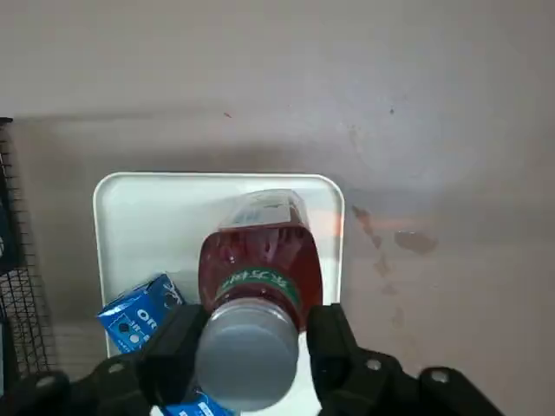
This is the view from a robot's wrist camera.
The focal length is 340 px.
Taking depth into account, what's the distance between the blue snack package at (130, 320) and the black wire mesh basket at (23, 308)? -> 0.165 m
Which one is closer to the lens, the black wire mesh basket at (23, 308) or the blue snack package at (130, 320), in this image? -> the blue snack package
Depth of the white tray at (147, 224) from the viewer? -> 0.369 m
